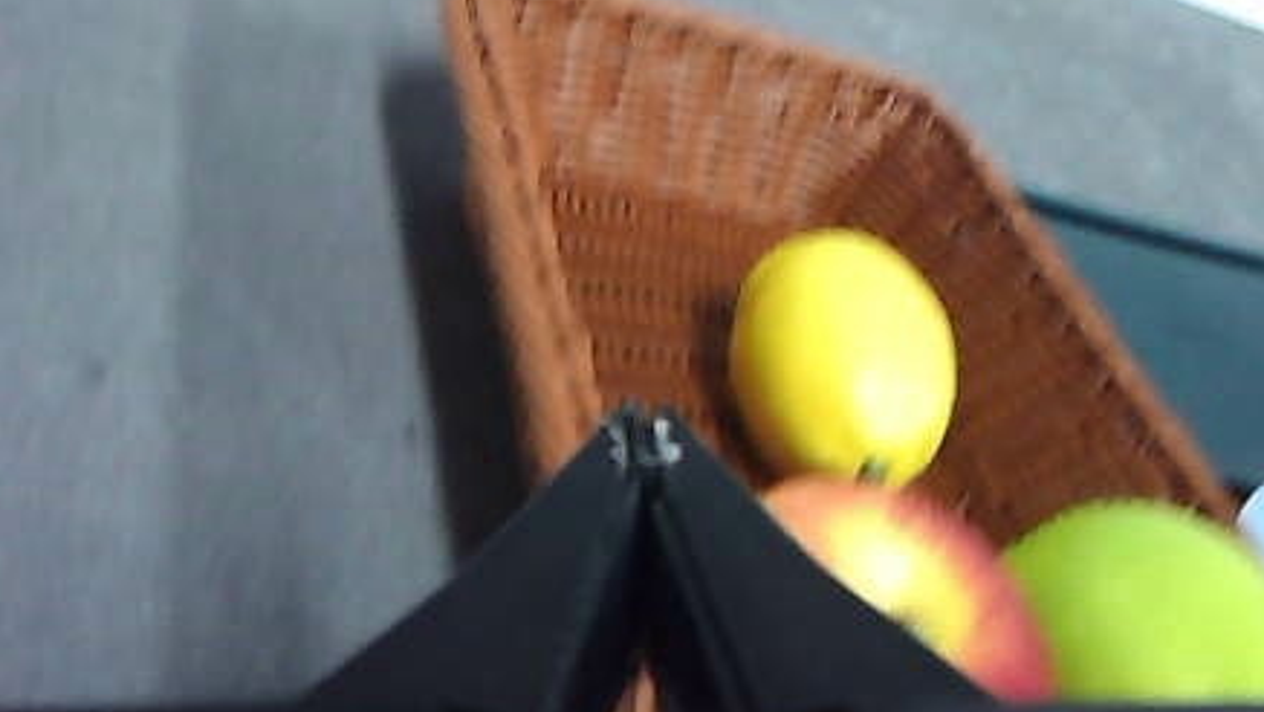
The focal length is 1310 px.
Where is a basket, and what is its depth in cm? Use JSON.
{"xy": [658, 140], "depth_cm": 43.1}
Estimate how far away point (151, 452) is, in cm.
28.2
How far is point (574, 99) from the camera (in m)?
0.41
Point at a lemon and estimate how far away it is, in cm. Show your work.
Position in the image: (843, 345)
Opposite edges: (731, 338), (955, 368)
Size in pixels = √((955 − 731)² + (368 − 338)²) = 226 px
Physical size ≈ 5.8 cm
Distance from the camera = focal length × physical size ÷ size in pixels = 1310 × 5.8 ÷ 226 = 33.6 cm
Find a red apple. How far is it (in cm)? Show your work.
Position in the image: (895, 545)
Opposite edges: (803, 478), (1047, 658)
Size in pixels = √((1047 − 803)² + (658 − 478)²) = 303 px
Physical size ≈ 5.5 cm
Distance from the camera = focal length × physical size ÷ size in pixels = 1310 × 5.5 ÷ 303 = 23.8 cm
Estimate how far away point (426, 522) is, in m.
0.30
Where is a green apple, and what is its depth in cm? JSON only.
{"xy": [1158, 606], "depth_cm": 26.7}
